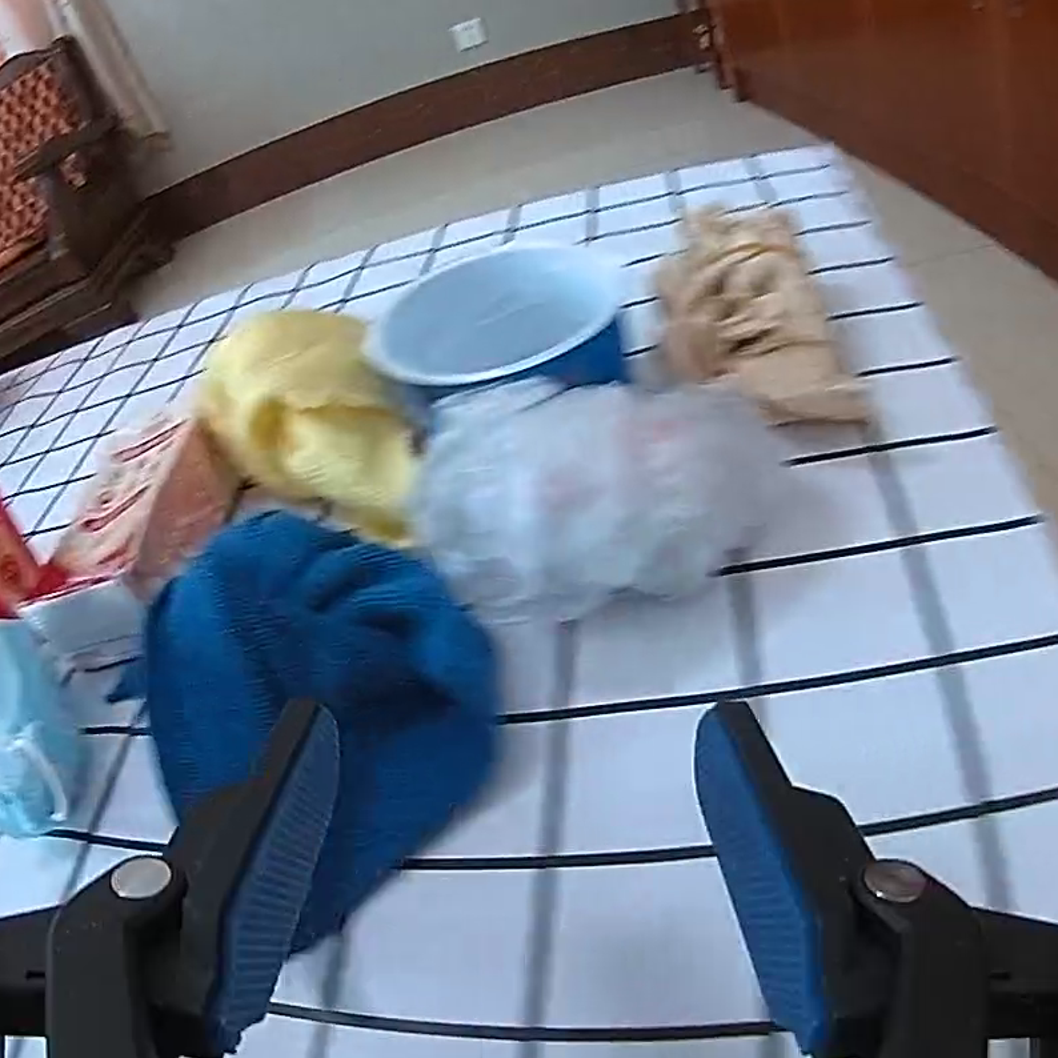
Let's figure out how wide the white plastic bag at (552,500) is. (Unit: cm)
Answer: Maybe 5.0 cm.
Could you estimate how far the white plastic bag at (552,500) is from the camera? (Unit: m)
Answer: The depth is 0.180 m.
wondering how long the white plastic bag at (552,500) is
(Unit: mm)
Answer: Around 87 mm long.
